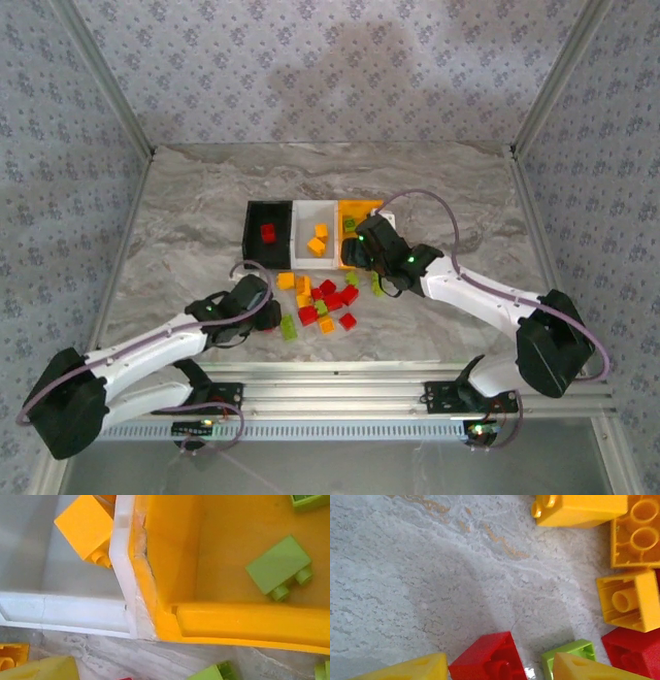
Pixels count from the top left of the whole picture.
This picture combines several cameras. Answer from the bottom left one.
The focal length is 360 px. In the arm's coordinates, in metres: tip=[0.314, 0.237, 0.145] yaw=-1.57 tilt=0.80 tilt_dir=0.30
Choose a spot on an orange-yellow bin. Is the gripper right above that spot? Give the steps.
Orange-yellow bin: at (265, 622)
Where the gripper would land: (273, 659)
Error right in the image ~ 0.003 m
Error up in the image ~ 0.018 m
Image right, in the arm's axes = (cos(yaw), sin(yaw)) = (cos(-1.57), sin(-1.57)) = (0.001, -1.000)
Image up, in the arm's axes = (-sin(yaw), cos(yaw)) = (1.000, 0.001)
Move = error right * image right + error up * image up = 0.003 * (0.001, -1.000) + 0.018 * (1.000, 0.001) = (0.018, -0.003) m
Goal = tip + move = (0.314, 0.237) + (0.018, -0.003) = (0.332, 0.234) m
Length of the move = sqrt(0.018**2 + (-0.003)**2) = 0.018 m
Lined up (within 0.02 m)? 0.018 < 0.02, so yes
